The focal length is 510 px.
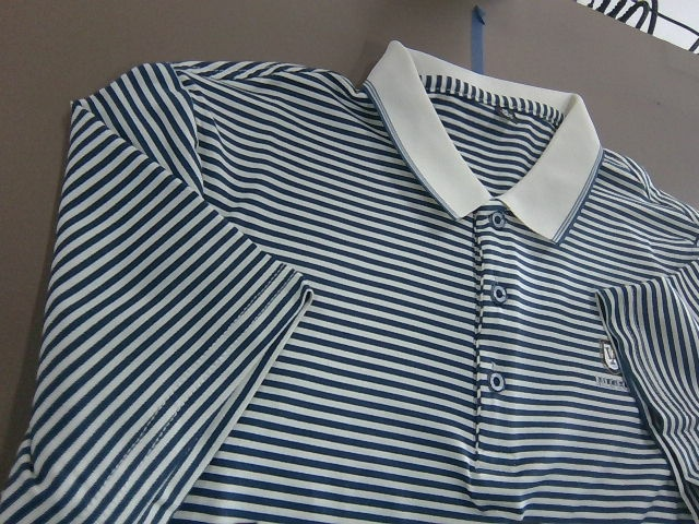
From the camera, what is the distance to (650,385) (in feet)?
1.048

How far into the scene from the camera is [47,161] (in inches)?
9.11

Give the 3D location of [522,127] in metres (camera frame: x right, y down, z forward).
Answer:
(0.116, -0.093, 0.343)

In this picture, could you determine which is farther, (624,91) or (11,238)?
(624,91)

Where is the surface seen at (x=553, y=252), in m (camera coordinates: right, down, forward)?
(0.131, -0.008, 0.328)

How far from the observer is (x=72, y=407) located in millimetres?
197

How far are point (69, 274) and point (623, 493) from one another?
1.023ft

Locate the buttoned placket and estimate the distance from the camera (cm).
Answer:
(493,314), 28.8 cm

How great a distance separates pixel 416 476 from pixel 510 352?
3.52 inches

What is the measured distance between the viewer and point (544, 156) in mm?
341

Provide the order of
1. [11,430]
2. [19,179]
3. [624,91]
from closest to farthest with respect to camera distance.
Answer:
[11,430], [19,179], [624,91]

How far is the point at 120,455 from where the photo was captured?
19.7cm

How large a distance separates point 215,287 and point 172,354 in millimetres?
36

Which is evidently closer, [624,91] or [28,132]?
[28,132]

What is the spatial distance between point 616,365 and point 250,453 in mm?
234

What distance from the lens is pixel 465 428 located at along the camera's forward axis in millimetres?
265

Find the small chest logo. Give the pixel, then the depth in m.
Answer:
(606, 355), 0.320 m

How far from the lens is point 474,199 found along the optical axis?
0.308 m

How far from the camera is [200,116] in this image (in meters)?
0.254
